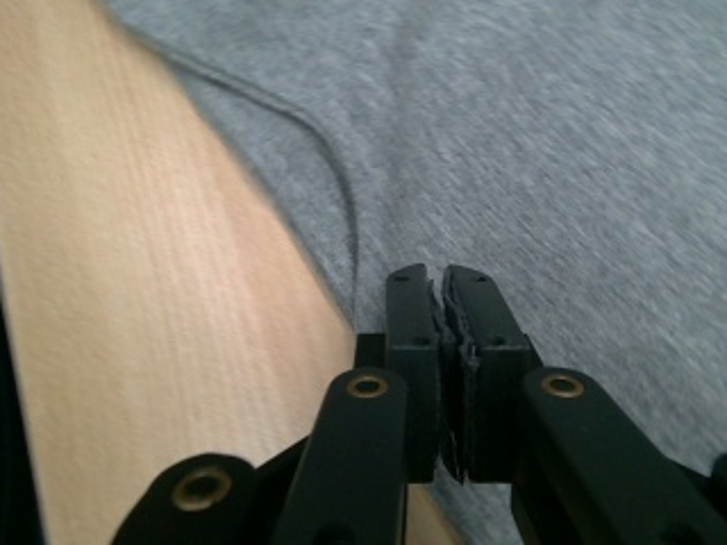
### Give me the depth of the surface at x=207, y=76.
14.8 cm

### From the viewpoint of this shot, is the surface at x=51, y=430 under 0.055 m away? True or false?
false

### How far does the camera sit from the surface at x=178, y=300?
13.0 cm

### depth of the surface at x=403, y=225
11.2 cm

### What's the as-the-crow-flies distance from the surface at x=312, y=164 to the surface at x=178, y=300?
4.9 cm

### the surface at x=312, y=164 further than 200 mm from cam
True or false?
false

